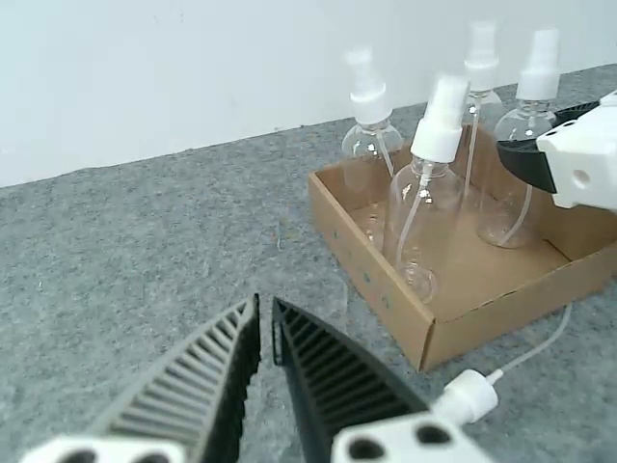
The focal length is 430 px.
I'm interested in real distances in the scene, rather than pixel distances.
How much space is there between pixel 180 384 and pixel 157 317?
228mm

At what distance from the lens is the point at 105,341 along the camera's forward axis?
290 mm

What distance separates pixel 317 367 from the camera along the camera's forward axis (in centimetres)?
9.7

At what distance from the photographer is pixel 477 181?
361 millimetres

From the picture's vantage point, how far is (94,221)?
386mm

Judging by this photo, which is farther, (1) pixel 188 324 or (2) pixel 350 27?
(2) pixel 350 27

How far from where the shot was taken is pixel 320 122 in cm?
49.3

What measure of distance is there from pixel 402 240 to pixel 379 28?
0.903 ft

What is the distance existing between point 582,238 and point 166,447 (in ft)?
0.99

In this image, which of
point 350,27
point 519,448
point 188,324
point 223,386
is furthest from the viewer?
point 350,27

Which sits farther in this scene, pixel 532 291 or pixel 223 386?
pixel 532 291

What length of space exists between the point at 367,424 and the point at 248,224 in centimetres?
30.1

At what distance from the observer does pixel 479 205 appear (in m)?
0.36

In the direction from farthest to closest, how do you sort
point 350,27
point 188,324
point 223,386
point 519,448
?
point 350,27 > point 188,324 > point 519,448 > point 223,386

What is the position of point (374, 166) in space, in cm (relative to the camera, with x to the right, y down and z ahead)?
(4.4, -4.4, 28.4)

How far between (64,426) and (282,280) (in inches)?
6.30

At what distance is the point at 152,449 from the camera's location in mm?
71

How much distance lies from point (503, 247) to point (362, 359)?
10.53 inches

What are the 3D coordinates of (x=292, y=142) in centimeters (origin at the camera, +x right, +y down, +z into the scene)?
(-1.5, -9.7, 46.7)

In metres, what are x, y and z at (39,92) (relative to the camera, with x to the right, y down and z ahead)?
(-0.242, -0.127, 0.394)

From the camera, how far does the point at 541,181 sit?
229mm

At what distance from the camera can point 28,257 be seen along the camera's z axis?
35.8cm
